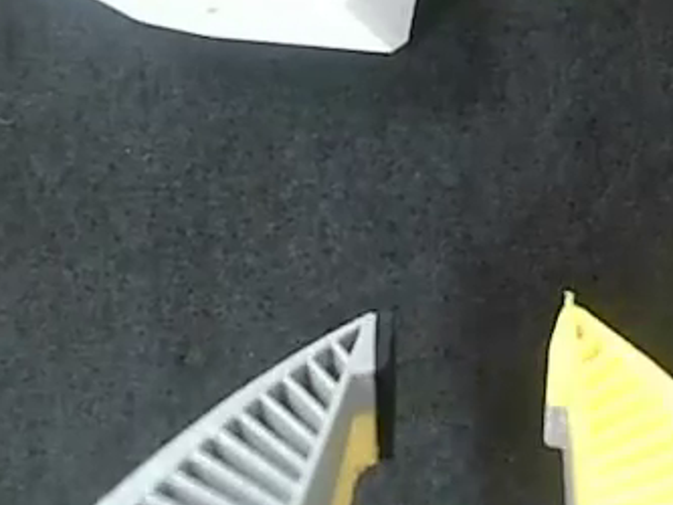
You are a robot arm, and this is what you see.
| camera depth of the surface at <411, 49> | 19.1 cm. |
| the surface at <65, 449> camera distance | 21.6 cm. |
| additional distance the surface at <23, 370> beyond the surface at <619, 312> | 5.2 cm. |
| camera depth of the surface at <494, 342> | 18.0 cm. |
